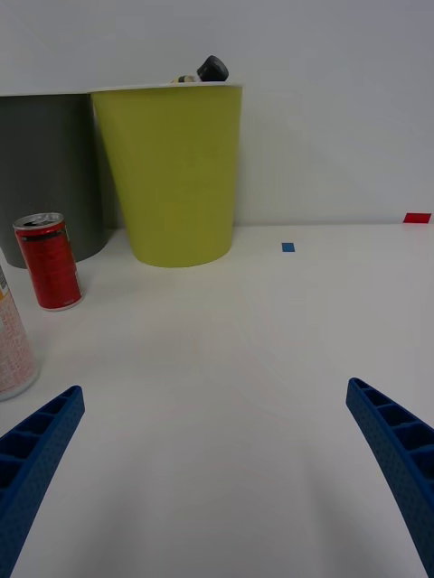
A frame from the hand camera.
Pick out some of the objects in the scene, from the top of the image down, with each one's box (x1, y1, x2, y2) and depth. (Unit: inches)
1. black plastic object: [197, 55, 229, 82]; 15.6 in
2. yellow-green bin: [92, 83, 242, 267]; 16.6 in
3. black plastic object: [0, 95, 106, 267]; 17.6 in
4. red soda can: [14, 212, 82, 311]; 15.0 in

